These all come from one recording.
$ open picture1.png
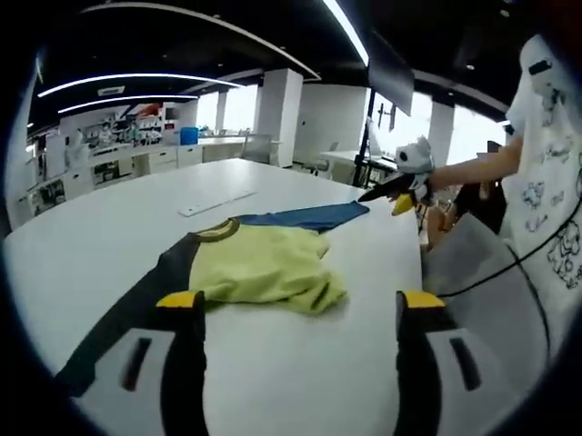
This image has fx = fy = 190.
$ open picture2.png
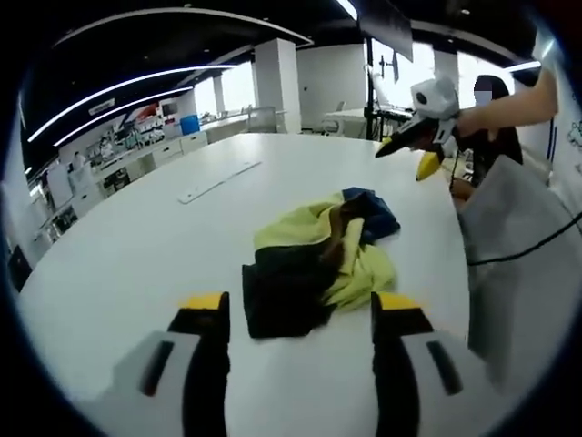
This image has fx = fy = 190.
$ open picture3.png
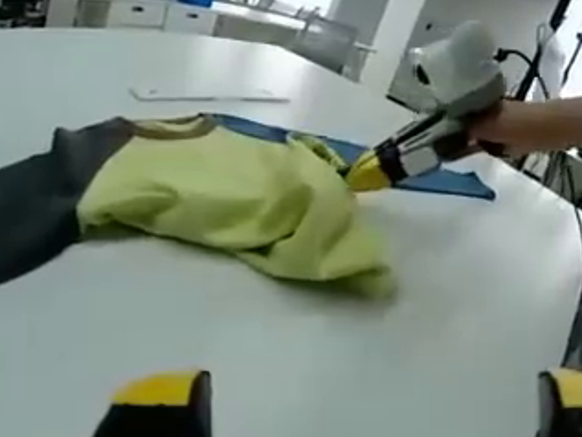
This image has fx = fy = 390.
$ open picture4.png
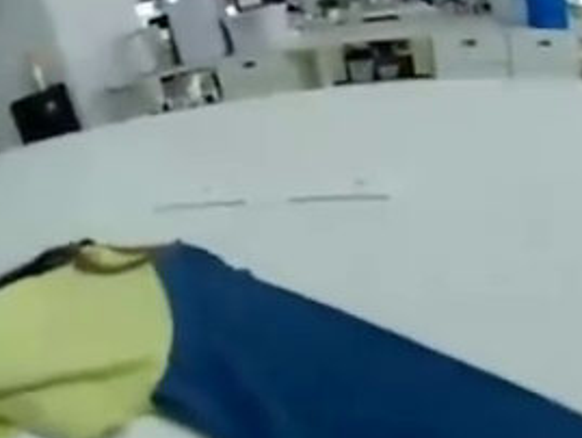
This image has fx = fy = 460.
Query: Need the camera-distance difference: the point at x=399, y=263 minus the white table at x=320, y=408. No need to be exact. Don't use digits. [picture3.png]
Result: fourteen centimetres
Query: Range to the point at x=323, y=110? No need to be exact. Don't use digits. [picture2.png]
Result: four hundred fifty centimetres
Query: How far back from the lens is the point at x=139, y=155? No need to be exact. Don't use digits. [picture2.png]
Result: one hundred sixty-four centimetres
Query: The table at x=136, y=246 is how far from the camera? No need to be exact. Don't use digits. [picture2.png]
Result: twenty-nine centimetres
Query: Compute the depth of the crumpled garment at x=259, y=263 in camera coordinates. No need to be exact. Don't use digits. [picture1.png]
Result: thirty-three centimetres
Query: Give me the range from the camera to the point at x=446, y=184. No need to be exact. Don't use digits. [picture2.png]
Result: forty-one centimetres
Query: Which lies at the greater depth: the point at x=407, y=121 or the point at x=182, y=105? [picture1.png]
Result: the point at x=182, y=105
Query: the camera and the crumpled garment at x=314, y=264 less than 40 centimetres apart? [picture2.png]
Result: yes
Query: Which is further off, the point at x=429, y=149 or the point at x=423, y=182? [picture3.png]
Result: the point at x=423, y=182
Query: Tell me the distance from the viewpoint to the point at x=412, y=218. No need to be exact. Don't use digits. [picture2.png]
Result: thirty-one centimetres
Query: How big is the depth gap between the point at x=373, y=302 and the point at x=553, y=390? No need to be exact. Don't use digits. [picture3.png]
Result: nineteen centimetres
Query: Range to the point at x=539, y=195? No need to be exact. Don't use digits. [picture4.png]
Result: forty-one centimetres
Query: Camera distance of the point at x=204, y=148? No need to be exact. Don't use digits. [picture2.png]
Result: ninety-five centimetres
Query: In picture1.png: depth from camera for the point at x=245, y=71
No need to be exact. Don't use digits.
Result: four hundred eighteen centimetres
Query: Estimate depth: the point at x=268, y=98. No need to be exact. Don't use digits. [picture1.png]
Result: four hundred twelve centimetres
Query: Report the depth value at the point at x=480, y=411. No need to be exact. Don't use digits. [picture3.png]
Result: twenty centimetres
